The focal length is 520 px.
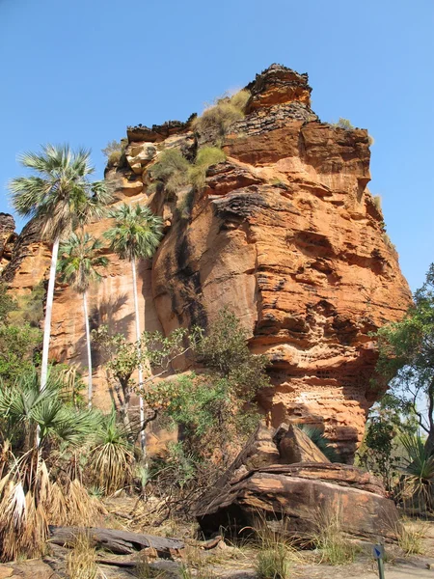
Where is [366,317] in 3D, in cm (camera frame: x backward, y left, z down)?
(-1986, -565, 108)

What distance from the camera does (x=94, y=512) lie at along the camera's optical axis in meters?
10.2

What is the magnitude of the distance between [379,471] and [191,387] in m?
7.28

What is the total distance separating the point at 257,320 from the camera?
18.2 meters

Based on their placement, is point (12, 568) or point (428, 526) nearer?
point (12, 568)

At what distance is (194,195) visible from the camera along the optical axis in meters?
23.0

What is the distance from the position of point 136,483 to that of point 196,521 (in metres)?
4.66

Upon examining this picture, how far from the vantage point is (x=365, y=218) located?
73.6 feet

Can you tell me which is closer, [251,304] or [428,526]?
[428,526]

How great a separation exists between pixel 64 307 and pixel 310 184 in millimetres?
13913

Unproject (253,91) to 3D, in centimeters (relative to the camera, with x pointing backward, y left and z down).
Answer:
(-2519, -174, -952)

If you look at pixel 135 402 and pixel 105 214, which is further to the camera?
pixel 135 402

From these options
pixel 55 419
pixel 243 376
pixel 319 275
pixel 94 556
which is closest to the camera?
pixel 94 556

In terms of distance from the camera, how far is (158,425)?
1936 cm

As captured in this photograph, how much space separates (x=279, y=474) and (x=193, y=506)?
3746 millimetres

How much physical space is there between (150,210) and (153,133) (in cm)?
658

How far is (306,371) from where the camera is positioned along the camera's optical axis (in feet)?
60.7

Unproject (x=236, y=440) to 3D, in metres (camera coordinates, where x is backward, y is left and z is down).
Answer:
(-16.08, -0.61, 4.63)

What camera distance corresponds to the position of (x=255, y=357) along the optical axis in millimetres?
17531

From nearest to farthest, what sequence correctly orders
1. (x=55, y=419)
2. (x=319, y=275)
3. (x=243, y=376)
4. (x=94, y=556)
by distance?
(x=94, y=556) → (x=55, y=419) → (x=243, y=376) → (x=319, y=275)

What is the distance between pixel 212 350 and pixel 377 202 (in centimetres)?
1199

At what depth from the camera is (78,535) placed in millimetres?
8641

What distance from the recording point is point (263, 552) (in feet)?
25.0
